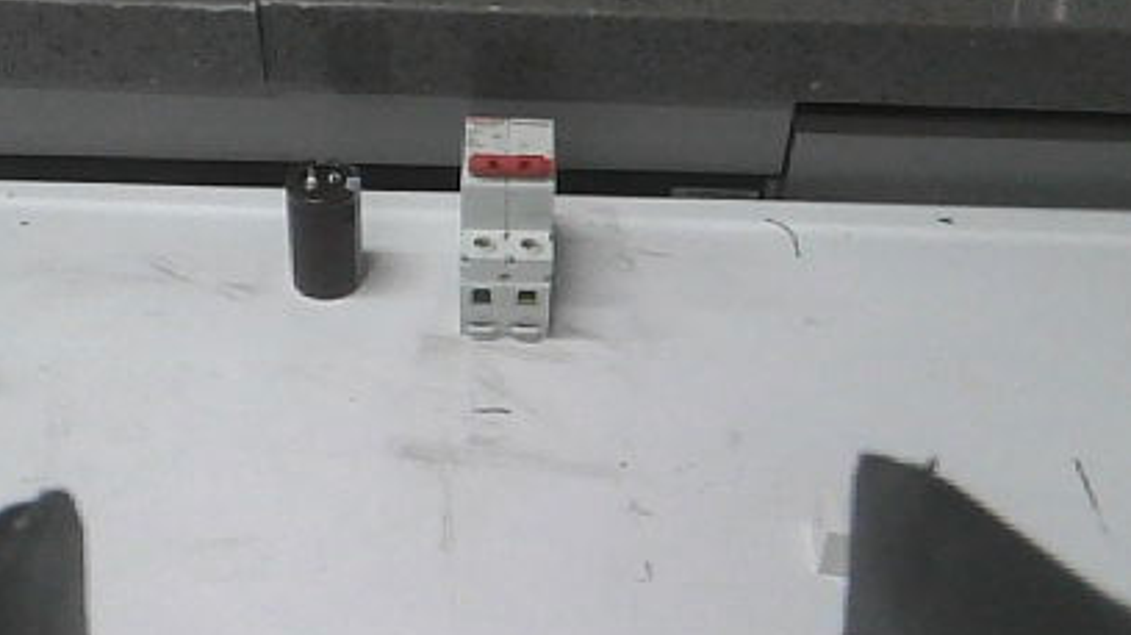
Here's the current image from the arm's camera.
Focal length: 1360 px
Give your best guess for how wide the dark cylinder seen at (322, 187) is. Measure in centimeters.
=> Maybe 2.7 centimeters.
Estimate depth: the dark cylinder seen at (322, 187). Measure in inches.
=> It's 21.0 inches away.
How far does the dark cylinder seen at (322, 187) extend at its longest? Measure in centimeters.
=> Estimated 5.7 centimeters.
